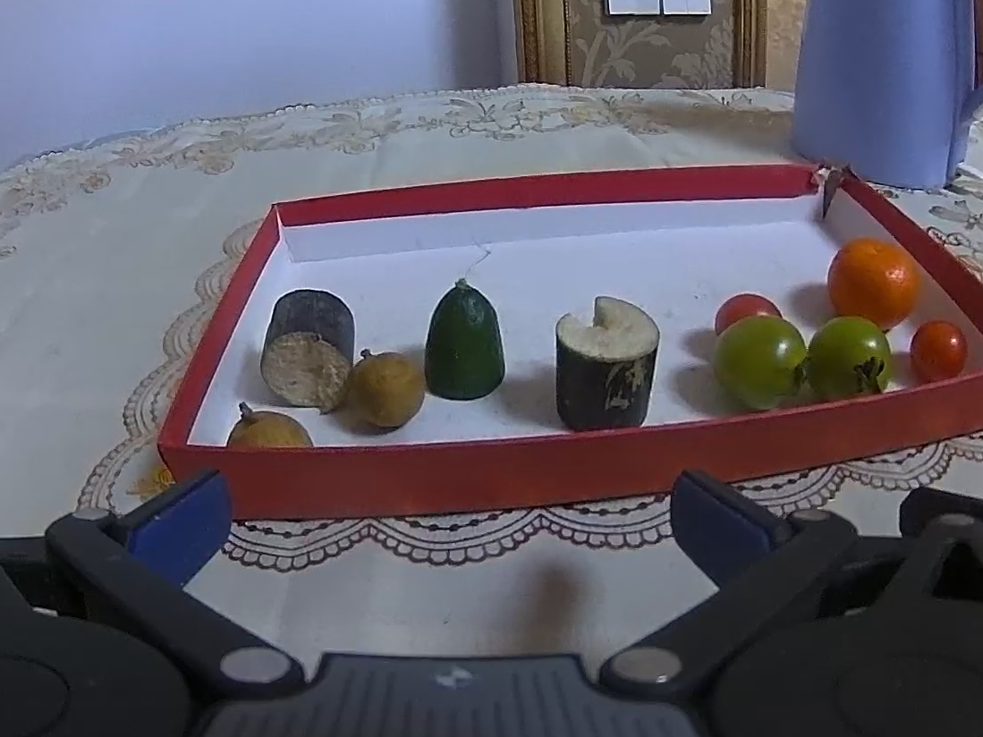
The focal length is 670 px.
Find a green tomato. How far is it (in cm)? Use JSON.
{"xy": [761, 354], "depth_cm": 20.6}
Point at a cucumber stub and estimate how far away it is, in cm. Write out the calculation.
Pixel: (602, 358)
Endpoints: (556, 363), (654, 363)
Span in pixels = 654 - 556 = 98 px
True span ≈ 3.1 cm
Depth = focal length * true span / span in pixels = 670 * 3.1 / 98 = 21.2 cm
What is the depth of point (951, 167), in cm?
38.7
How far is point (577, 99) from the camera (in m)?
0.62
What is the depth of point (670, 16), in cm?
86.0
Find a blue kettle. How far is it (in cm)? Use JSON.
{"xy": [885, 96], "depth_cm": 37.7}
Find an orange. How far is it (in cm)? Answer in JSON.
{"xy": [875, 277], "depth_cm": 23.9}
